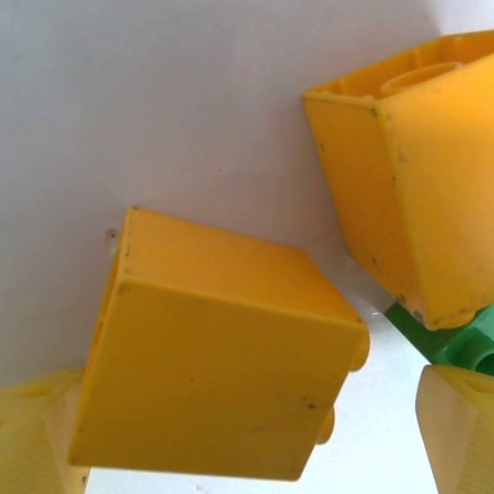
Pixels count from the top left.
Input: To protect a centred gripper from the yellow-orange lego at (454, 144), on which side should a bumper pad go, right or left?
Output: right
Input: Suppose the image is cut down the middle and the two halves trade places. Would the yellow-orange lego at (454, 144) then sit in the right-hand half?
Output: no
